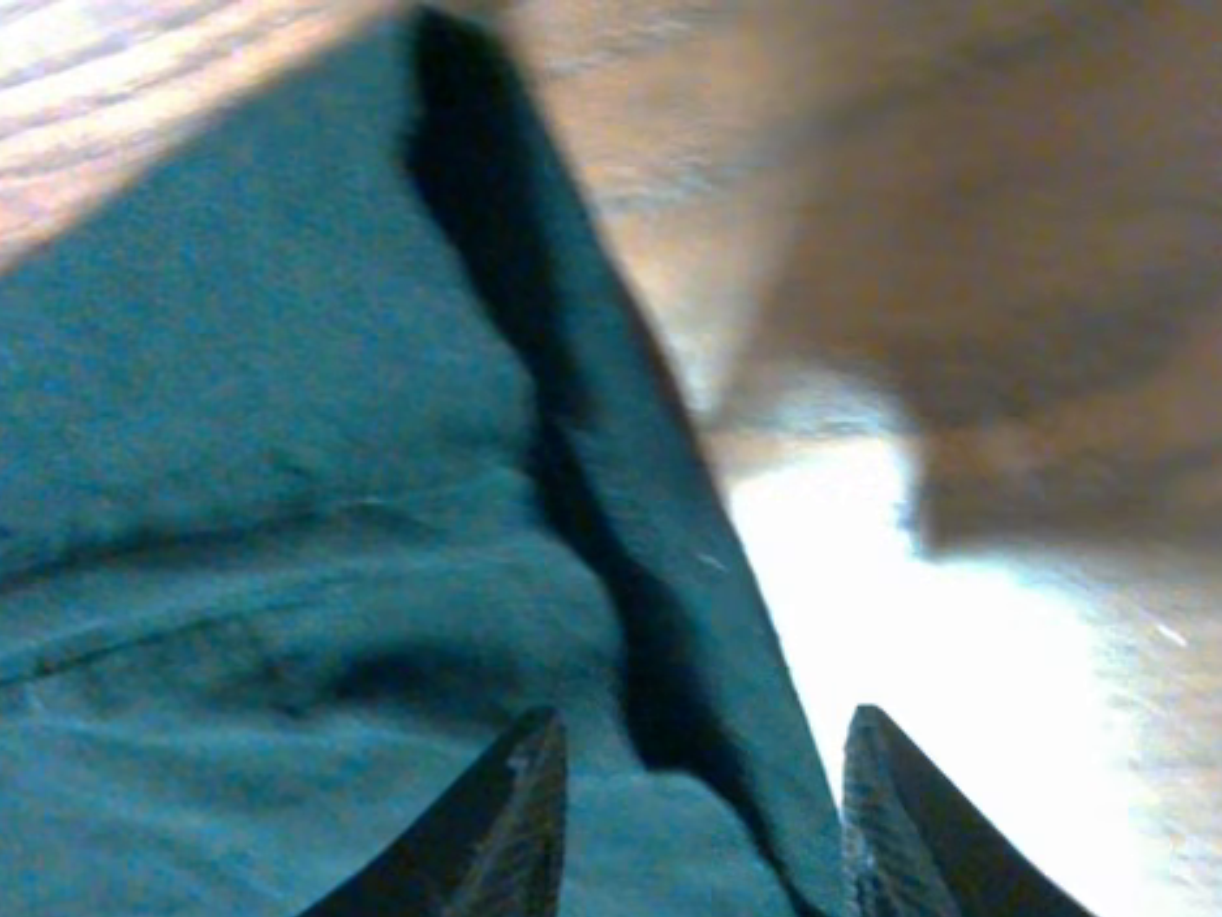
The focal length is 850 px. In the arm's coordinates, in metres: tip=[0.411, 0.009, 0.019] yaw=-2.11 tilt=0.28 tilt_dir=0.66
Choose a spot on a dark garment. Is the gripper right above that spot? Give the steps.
Dark garment: at (303, 524)
Where the gripper would land: (759, 637)
Offset right in the picture ≈ -0.076 m
Offset up in the picture ≈ 0.009 m
Picture right, in the arm's axes = (cos(yaw), sin(yaw)) = (cos(-2.11), sin(-2.11)) = (-0.513, -0.858)
Picture up, in the arm's axes = (-sin(yaw), cos(yaw)) = (0.858, -0.513)
Move = offset right × picture right + offset up × picture up = -0.076 × (-0.513, -0.858) + 0.009 × (0.858, -0.513) = (0.047, 0.061) m
Target = tip + move = (0.411, 0.009) + (0.047, 0.061) = (0.458, 0.070) m
Distance to move = √(0.047² + 0.061²) = 0.077 m
Lined up (within 0.02 m)? 0.077 ≥ 0.02, so no
